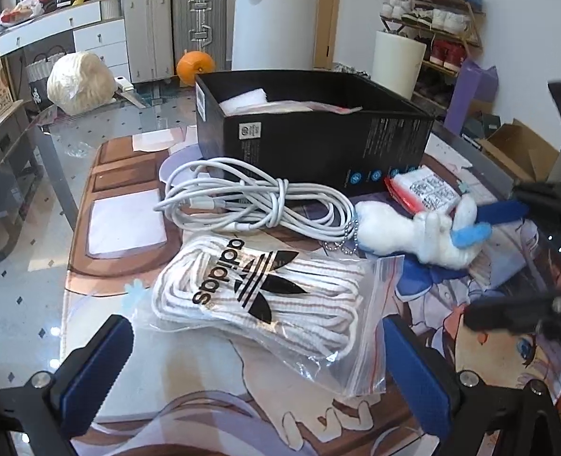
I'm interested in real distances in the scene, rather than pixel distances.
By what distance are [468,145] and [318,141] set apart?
13.95 inches

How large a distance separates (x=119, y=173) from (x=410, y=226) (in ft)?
0.775

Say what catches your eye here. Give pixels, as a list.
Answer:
- laces [262, 296]

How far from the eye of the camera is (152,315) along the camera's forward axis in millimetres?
136

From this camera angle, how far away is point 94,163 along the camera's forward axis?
0.238 meters

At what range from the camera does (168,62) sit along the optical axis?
1549mm

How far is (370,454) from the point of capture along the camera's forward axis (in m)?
0.095

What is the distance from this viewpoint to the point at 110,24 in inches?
47.64

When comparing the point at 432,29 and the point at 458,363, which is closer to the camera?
the point at 458,363

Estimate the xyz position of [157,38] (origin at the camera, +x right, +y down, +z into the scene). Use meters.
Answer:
(-0.733, -1.183, 1.402)

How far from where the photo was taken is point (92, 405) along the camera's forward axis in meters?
0.063

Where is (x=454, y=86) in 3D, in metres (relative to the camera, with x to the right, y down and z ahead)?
(0.997, -0.790, 1.280)

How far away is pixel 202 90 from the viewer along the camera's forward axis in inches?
7.72

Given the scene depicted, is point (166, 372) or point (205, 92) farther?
point (205, 92)

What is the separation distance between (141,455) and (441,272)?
0.204 meters

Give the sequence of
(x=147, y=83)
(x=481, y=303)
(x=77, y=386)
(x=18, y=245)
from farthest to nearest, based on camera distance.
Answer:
(x=147, y=83), (x=18, y=245), (x=481, y=303), (x=77, y=386)

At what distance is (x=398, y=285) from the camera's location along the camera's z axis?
0.168 metres

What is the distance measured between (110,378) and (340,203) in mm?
167
